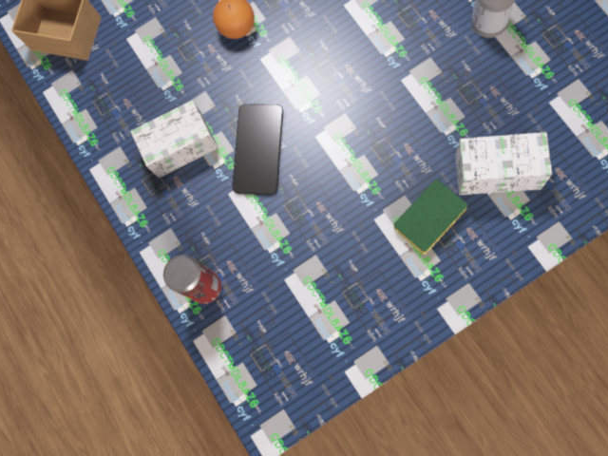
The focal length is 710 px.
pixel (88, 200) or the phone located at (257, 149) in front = the phone located at (257, 149)
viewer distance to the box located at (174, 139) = 1116 mm
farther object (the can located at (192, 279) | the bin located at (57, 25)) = the bin
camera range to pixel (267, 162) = 1146 mm
